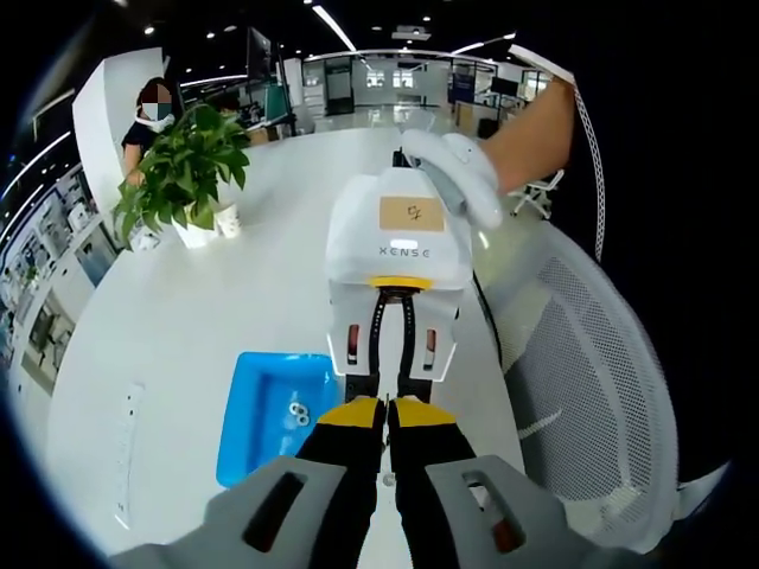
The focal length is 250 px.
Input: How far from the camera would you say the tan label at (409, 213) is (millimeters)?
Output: 97 millimeters.
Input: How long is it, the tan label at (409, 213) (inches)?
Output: 1.0 inches.
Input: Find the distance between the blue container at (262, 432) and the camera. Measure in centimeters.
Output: 23.8 centimeters.
